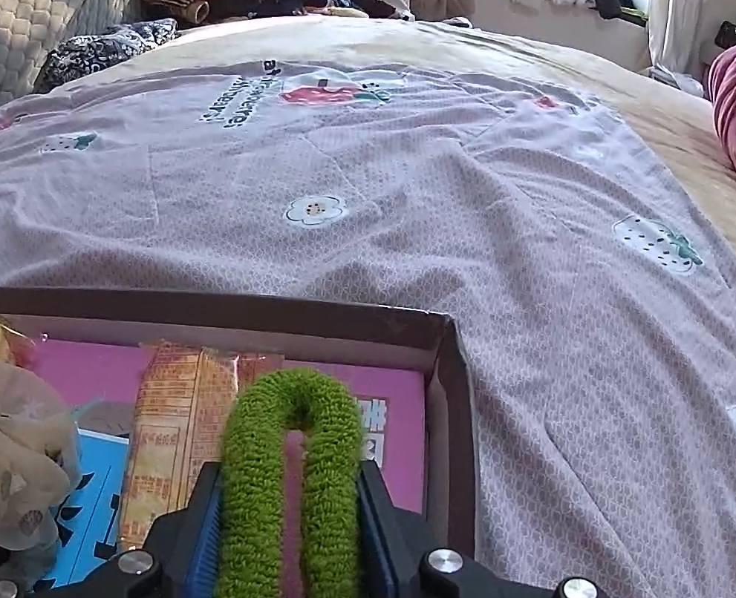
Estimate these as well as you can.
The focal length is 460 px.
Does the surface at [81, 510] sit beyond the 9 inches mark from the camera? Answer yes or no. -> No.
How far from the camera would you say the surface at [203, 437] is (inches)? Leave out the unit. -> 5.1
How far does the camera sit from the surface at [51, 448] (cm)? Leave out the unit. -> 11.3
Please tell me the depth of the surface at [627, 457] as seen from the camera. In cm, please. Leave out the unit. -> 15.9
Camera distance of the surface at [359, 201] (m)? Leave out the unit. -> 0.274
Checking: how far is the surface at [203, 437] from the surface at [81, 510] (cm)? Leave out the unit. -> 6.3
